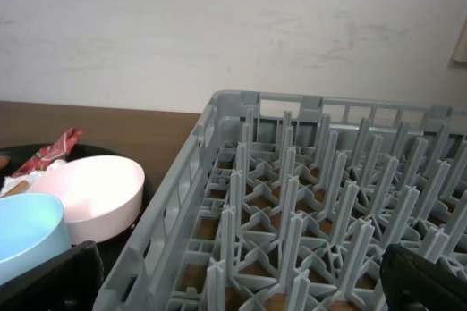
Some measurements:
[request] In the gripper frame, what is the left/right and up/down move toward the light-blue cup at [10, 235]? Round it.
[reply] 19 cm to the left, then 9 cm down
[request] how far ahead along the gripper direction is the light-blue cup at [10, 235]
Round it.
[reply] About 12 cm
